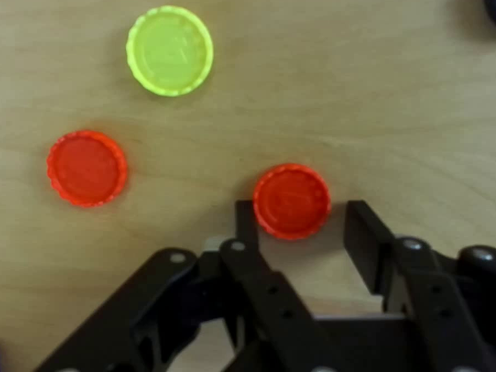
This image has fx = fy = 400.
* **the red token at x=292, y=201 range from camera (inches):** 7
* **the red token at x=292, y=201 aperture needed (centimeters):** 3
